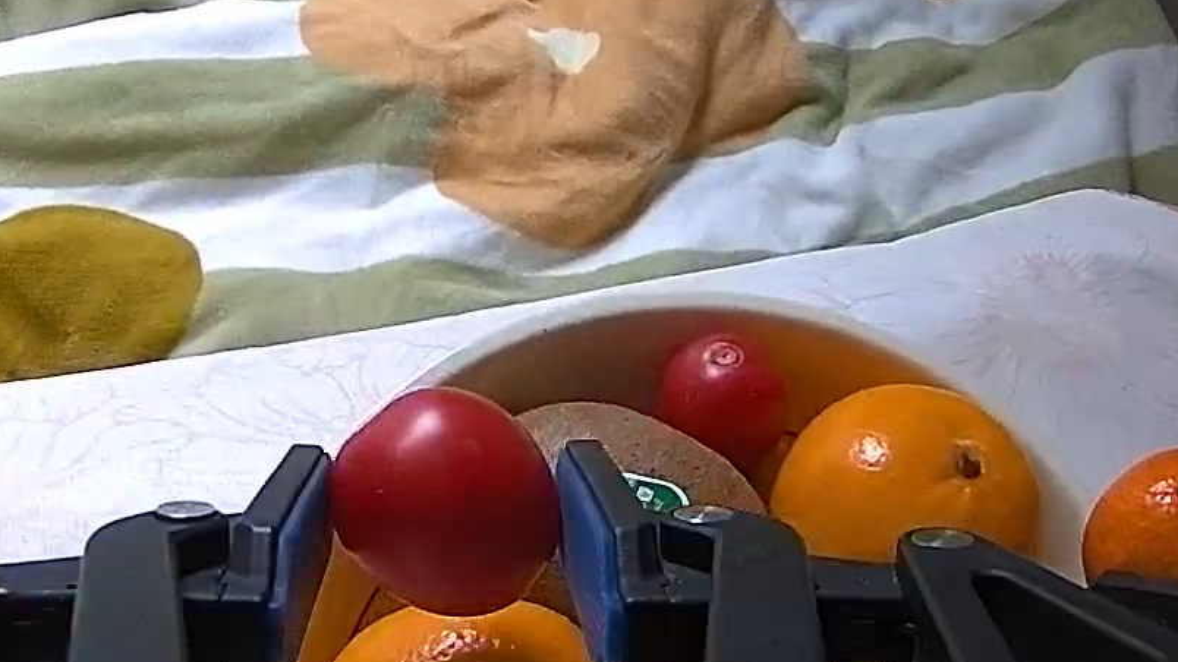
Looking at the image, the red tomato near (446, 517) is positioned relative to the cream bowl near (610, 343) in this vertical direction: down.
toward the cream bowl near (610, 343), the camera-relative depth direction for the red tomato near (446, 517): farther
